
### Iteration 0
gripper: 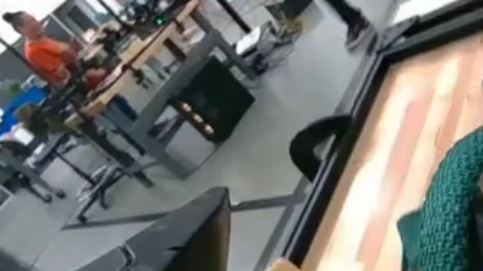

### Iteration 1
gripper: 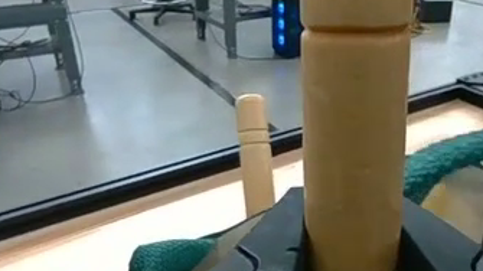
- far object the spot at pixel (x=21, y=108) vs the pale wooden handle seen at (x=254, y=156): the spot at pixel (x=21, y=108)
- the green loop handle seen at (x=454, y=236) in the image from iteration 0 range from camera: 0.09 m
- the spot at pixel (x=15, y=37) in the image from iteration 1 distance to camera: 3.08 m
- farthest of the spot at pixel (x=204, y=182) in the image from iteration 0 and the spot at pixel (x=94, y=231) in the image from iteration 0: the spot at pixel (x=94, y=231) in the image from iteration 0
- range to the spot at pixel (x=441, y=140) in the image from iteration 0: 0.48 m
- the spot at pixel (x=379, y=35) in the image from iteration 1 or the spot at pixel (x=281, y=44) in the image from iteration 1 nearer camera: the spot at pixel (x=379, y=35) in the image from iteration 1
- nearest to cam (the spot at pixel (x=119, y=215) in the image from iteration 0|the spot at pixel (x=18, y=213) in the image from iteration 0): the spot at pixel (x=119, y=215) in the image from iteration 0
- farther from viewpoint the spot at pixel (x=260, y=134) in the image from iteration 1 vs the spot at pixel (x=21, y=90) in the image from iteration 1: the spot at pixel (x=21, y=90) in the image from iteration 1
